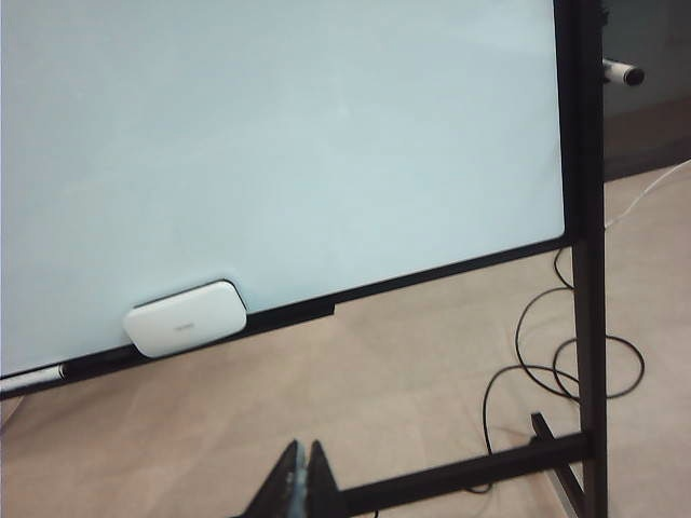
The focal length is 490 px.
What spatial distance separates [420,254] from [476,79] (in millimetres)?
192

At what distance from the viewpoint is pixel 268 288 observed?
56.4 centimetres

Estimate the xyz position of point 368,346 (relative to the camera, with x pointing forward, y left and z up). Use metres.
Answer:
(1.563, -0.054, -0.286)

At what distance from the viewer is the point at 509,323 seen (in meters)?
1.483

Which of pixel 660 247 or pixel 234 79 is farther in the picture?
pixel 660 247

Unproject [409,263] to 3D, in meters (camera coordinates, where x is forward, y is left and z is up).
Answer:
(0.562, -0.067, -0.007)

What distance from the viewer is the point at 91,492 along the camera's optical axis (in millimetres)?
1337

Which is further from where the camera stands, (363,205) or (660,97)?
(660,97)

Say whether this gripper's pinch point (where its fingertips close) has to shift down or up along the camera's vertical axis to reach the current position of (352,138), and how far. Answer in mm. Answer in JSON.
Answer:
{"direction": "up", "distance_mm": 156}

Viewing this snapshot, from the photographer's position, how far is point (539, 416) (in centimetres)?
105.1

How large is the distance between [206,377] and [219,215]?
1267 mm

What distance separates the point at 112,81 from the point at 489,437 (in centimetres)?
106.1

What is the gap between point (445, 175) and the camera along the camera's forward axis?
51.5 centimetres

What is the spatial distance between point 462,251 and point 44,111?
443 mm

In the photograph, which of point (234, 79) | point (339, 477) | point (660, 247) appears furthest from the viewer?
point (660, 247)

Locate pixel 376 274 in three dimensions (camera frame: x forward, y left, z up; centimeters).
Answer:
(56.5, -2.8, -2.0)

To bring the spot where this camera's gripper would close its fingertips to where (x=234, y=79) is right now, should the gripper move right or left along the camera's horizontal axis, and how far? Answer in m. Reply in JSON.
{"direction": "left", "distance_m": 0.099}

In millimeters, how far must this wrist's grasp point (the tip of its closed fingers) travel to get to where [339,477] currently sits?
1178

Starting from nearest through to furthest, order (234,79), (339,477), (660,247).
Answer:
1. (234,79)
2. (339,477)
3. (660,247)

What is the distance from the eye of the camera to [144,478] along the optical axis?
1.331 metres

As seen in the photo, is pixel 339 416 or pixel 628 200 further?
pixel 628 200

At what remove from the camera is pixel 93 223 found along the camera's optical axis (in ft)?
1.681

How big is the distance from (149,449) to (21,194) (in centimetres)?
114.7

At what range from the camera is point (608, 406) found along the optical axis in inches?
44.95

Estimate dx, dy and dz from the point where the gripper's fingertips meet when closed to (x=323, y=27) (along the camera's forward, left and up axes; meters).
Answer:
(0.345, 0.016, 0.243)

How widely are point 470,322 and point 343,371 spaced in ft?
1.387

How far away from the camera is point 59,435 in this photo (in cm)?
159.0
